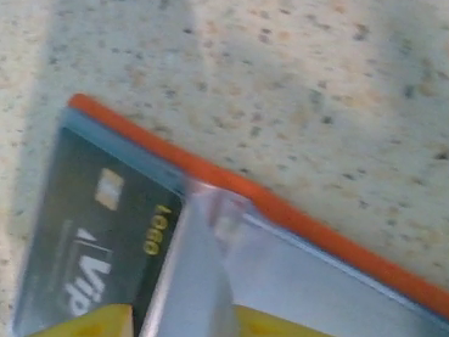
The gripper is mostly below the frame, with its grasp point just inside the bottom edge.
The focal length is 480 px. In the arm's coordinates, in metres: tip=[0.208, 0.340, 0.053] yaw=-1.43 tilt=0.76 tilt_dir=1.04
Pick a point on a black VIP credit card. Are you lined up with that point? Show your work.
Black VIP credit card: pixel (110, 211)
Going straight down, the gripper lands at: (256, 286)
Offset right in the image ≈ -0.046 m
Offset up in the image ≈ 0.017 m
Image right, in the arm's axes = (cos(yaw), sin(yaw)) = (cos(-1.43), sin(-1.43)) = (0.140, -0.990)
Image up, in the arm's axes = (-sin(yaw), cos(yaw)) = (0.990, 0.140)
Move = offset right * image right + offset up * image up = -0.046 * (0.140, -0.990) + 0.017 * (0.990, 0.140) = (0.010, 0.048) m
Target = tip + move = (0.208, 0.340) + (0.010, 0.048) = (0.218, 0.388) m
Distance to move = sqrt(0.010^2 + 0.048^2) = 0.049 m
Lined up (within 0.02 m)? 0.049 >= 0.02, so no
